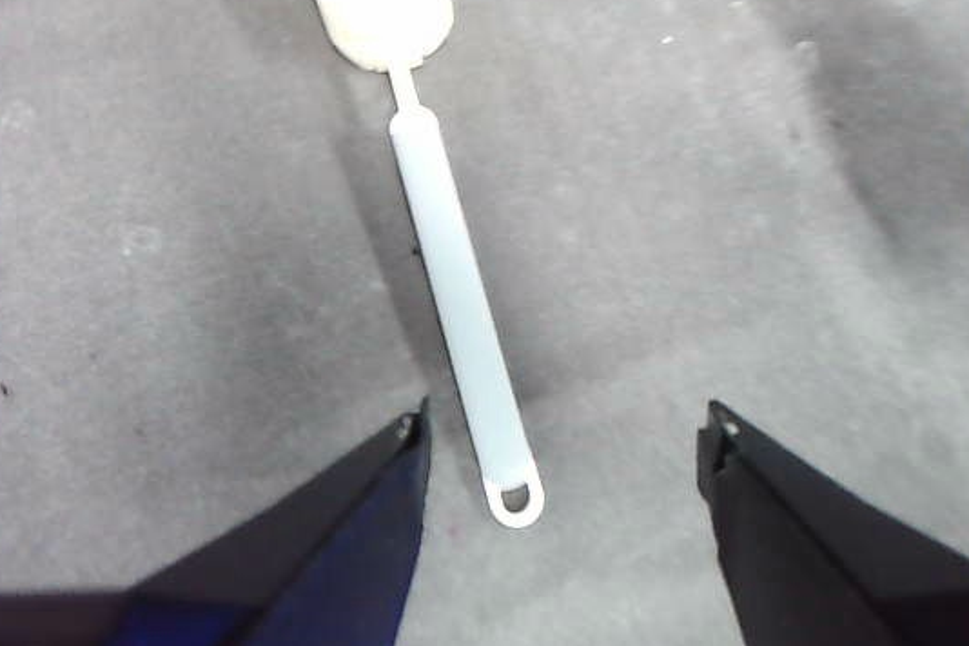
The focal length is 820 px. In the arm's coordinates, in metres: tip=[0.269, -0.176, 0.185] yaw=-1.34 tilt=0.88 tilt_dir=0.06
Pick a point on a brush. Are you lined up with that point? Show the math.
Brush: pixel (449, 265)
Where the gripper would land if it went straight down: (467, 583)
Error right in the picture ≈ -0.016 m
Error up in the picture ≈ 0.108 m
Picture right, in the arm's axes = (cos(yaw), sin(yaw)) = (cos(-1.34), sin(-1.34)) = (0.229, -0.973)
Picture up, in the arm's axes = (-sin(yaw), cos(yaw)) = (0.973, 0.229)
Move = error right × picture right + error up × picture up = -0.016 × (0.229, -0.973) + 0.108 × (0.973, 0.229) = (0.101, 0.040) m
Target = tip + move = (0.269, -0.176) + (0.101, 0.040) = (0.370, -0.136) m
Distance to move = √(0.101² + 0.040²) = 0.109 m
Lined up (within 0.02 m)? 0.109 ≥ 0.02, so no
